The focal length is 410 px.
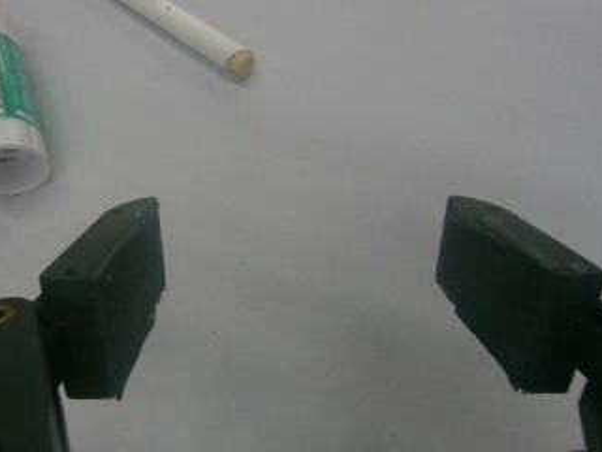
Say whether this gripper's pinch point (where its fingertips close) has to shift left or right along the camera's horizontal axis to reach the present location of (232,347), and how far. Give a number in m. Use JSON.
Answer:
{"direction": "left", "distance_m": 0.022}

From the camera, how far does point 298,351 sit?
0.409ft

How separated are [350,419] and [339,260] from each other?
49mm

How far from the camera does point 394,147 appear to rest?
164 mm

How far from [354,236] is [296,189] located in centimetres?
2.8

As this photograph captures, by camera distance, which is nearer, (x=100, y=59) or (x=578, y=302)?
(x=578, y=302)

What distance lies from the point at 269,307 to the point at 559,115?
0.14 m

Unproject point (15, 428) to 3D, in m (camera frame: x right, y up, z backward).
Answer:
(-0.032, -0.023, -0.044)

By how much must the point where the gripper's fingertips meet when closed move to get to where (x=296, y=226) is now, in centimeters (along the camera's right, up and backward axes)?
(-0.3, 0.6, -3.3)

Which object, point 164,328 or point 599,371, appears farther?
point 164,328

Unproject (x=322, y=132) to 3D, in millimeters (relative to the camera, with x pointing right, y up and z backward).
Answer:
(9, 38, -167)

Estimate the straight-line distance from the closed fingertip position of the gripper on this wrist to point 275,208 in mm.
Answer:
40

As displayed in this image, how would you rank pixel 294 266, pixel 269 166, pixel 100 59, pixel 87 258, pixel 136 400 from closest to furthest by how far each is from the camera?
1. pixel 87 258
2. pixel 136 400
3. pixel 294 266
4. pixel 269 166
5. pixel 100 59

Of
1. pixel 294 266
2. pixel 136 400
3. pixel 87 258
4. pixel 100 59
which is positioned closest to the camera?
pixel 87 258

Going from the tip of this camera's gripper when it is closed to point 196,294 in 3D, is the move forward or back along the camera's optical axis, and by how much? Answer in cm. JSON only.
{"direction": "forward", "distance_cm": 1.9}

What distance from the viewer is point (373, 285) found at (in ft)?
0.45

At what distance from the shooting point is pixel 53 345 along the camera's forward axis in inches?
2.46

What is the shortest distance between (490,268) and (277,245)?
0.240 ft

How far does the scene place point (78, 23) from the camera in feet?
0.66

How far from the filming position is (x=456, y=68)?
0.19m

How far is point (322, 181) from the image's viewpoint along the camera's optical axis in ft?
0.51

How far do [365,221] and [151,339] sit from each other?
8.2cm

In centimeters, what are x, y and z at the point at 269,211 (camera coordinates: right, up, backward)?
(-1.1, 0.5, -14.9)

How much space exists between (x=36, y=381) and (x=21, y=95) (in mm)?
143

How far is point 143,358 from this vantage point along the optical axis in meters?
0.12

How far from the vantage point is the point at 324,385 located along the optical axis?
0.394 ft
